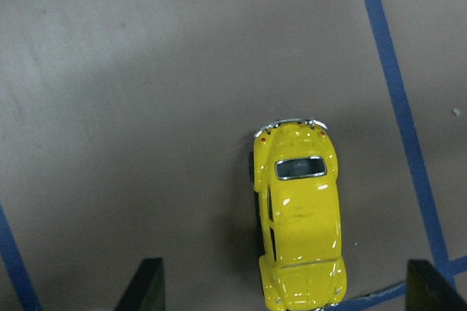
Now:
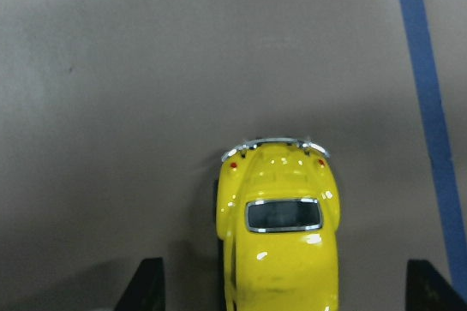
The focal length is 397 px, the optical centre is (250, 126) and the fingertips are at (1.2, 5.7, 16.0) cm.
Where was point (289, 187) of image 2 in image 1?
[302, 149]
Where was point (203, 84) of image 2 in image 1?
[236, 86]
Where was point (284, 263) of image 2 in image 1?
[303, 197]
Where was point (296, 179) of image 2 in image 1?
[306, 144]
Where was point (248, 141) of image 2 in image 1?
[271, 123]
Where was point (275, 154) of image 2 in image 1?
[291, 130]
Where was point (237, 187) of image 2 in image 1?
[267, 153]
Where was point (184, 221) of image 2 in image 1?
[230, 184]
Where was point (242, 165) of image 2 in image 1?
[269, 139]
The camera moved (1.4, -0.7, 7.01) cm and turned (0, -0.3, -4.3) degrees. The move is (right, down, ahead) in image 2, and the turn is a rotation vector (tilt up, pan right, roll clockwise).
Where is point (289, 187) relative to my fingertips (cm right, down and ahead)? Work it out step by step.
Match in image 1: (302, 149)
Lens distortion: small
Corrected for the turn = (302, 149) rotated by (0, 0.3, 4.3) degrees = (302, 153)
Disparity in y = 153 - 187 = -34 px
Pixels from centre = 153 - 126 = 27 px
Depth = (focal length * move down - pixels from centre * move ahead) / disparity = (397 * (-0.7) - 27 * 7.01) / (-34) = (-277.9 - 189.27) / (-34) = -467.17 / (-34) = 13.7 cm
Right of the camera = (x - centre x) * depth / focal length = (289 - 250) * 13.7 / 397 = 1.3 cm
Down from the camera = (y - centre y) * depth / focal length = (187 - 126) * 13.7 / 397 = 2.1 cm
From the fingertips = (right, down, depth) - fingertips = (1.3, 2.1, 13.7) - (1.2, 5.7, 16.0) = (0.1, -3.6, -2.3) cm
Between the fingers? no
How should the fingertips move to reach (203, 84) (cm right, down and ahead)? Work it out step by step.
Match in image 1: (236, 86)
Lens distortion: small
Corrected for the turn = (236, 86) rotated by (0, 0.3, 4.3) degrees = (241, 85)
Disparity in x = 241 - 203 = 38 px
Pixels from centre = 241 - 250 = -9 px
Depth = (focal length * move right - pixels from centre * move ahead) / disparity = (397 * 1.4 - (-9) * 7.01) / 38 = (555.8 - (-63.09)) / 38 = 618.89 / 38 = 16.3 cm
Right of the camera = (x - centre x) * depth / focal length = (203 - 250) * 16.3 / 397 = -1.9 cm
Down from the camera = (y - centre y) * depth / focal length = (84 - 126) * 16.3 / 397 = -1.7 cm
From the fingertips = (right, down, depth) - fingertips = (-1.9, -1.7, 16.3) - (1.2, 5.7, 16.0) = (-3.1, -7.4, 0.3) cm
Between the fingers? no
